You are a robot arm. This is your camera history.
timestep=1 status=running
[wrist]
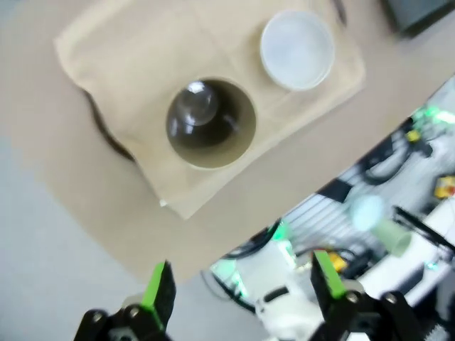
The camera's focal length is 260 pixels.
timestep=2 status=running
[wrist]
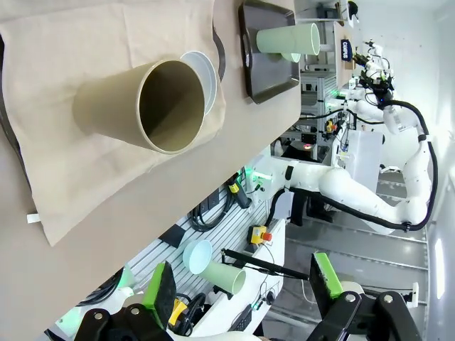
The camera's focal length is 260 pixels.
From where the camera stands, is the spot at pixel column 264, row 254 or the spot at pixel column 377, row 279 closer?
spot at pixel column 264, row 254
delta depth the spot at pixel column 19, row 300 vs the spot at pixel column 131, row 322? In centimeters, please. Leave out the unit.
15.1
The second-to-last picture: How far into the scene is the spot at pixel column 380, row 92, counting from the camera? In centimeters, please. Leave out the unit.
43.1
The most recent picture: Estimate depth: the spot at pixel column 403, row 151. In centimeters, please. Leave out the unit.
408.0
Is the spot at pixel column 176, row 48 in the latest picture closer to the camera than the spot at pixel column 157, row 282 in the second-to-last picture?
no
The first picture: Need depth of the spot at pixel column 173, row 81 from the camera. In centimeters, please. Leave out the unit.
35.0
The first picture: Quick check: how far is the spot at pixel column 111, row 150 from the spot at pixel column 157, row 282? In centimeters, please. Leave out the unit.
31.2
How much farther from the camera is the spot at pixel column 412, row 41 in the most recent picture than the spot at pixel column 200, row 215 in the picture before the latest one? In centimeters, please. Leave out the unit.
285.0
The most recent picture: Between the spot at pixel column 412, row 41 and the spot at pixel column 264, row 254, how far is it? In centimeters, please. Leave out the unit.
466.6
